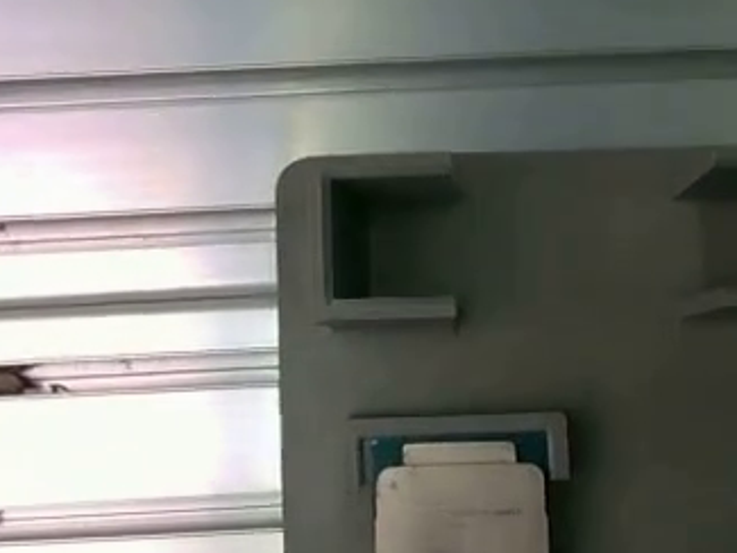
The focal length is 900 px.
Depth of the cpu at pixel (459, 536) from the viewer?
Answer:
I'd estimate 0.221 meters.
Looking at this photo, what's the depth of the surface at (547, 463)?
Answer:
Roughly 0.224 meters.
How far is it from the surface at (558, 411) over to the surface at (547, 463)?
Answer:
Around 0.017 meters.
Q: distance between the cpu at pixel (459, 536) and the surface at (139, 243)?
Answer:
It comes to 0.119 meters.
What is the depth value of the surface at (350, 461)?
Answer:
Somewhere near 0.228 meters.
